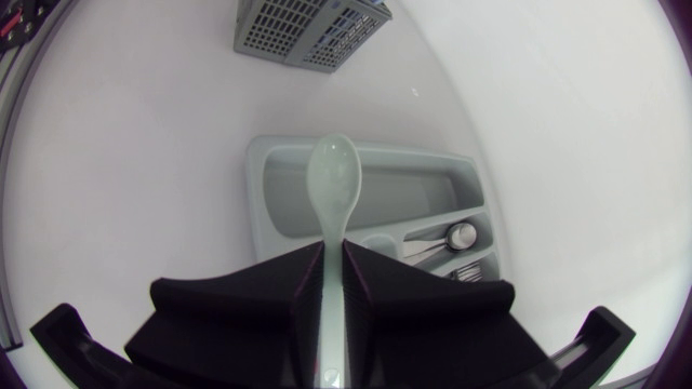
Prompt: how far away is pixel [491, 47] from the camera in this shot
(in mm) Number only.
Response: 526

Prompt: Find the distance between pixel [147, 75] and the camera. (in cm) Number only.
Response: 17.0

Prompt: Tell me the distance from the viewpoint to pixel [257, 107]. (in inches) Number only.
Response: 9.2

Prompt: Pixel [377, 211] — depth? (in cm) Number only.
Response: 27.8

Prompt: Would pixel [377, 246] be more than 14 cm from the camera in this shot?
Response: Yes

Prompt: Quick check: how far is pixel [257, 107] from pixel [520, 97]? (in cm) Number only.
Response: 64.4

